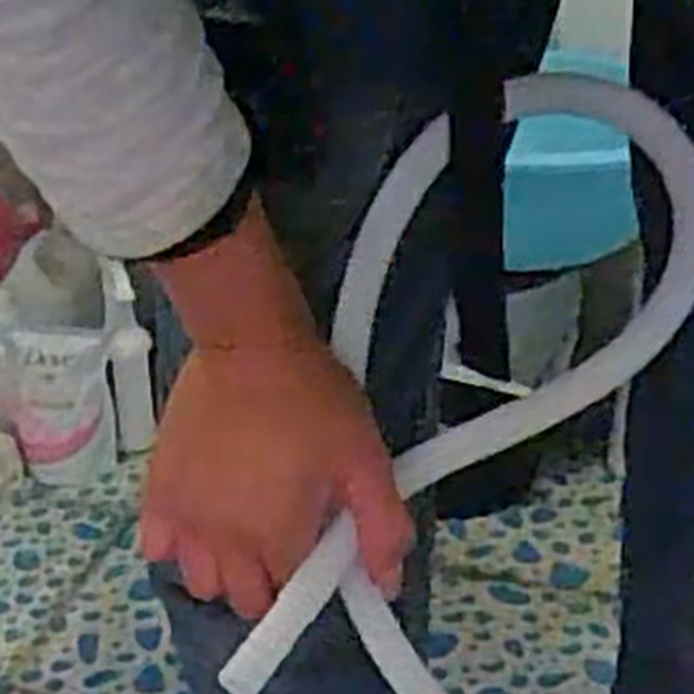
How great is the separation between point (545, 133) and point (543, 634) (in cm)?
78.3

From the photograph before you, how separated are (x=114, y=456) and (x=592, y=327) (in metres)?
1.028

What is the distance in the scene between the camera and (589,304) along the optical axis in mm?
547

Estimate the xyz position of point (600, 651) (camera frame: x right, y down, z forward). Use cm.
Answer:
(24.4, 29.6, 120.7)

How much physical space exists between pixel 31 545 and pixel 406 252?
96.2 cm

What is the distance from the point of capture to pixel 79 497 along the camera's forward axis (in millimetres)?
1445

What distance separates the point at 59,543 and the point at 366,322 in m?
0.946

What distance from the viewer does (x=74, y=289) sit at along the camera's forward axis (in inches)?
60.78

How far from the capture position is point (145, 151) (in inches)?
16.13

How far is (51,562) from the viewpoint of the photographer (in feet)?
4.398

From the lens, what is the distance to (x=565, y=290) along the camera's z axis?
0.545 m

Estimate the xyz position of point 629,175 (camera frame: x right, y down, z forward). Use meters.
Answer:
(0.116, -0.070, 0.547)

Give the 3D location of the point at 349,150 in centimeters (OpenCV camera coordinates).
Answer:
(0.0, -8.2, 53.5)

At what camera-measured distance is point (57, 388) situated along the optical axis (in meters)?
1.431

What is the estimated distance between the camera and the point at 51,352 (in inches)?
55.72

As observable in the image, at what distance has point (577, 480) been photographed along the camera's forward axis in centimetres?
144.1
